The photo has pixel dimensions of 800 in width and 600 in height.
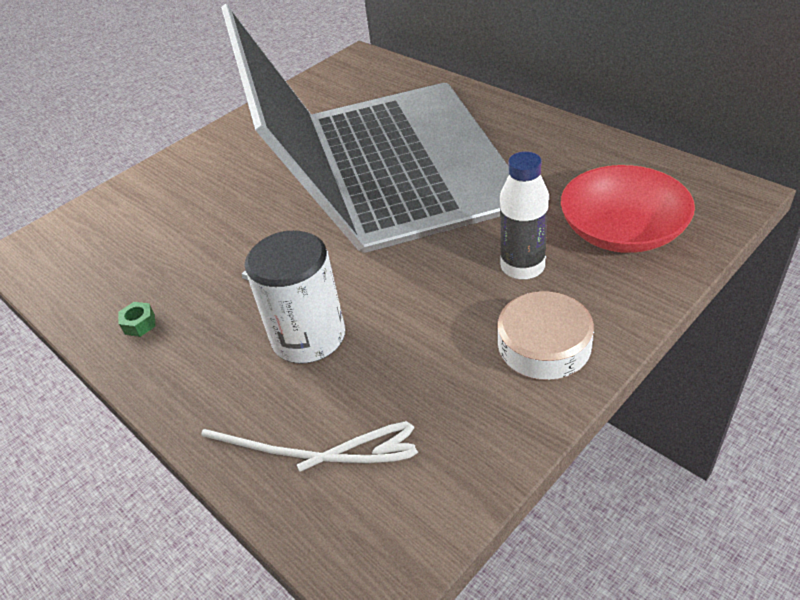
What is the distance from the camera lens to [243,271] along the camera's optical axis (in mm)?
796

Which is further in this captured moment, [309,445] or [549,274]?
[549,274]

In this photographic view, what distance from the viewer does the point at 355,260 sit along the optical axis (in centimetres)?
79.0

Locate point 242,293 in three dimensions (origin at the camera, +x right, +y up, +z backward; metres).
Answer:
(-0.168, 0.007, -0.771)

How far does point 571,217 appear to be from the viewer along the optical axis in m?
0.774

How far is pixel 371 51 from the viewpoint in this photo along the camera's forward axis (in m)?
1.141

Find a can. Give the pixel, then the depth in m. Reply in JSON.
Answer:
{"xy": [296, 295], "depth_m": 0.625}

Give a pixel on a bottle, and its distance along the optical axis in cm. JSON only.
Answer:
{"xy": [523, 217], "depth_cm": 68.6}

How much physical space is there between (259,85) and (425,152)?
0.234m

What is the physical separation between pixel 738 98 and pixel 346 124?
480 mm

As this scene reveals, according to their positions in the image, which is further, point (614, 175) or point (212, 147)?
point (212, 147)

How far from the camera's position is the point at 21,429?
150.0 centimetres

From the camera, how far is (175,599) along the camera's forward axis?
1207mm

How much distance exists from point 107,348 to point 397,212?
1.121 feet

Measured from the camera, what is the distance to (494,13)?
99.2 centimetres

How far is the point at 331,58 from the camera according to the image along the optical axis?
1138 millimetres

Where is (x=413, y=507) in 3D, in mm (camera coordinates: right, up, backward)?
(11, -165, -572)

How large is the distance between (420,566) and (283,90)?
1.959 ft

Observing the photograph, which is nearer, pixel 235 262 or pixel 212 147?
pixel 235 262
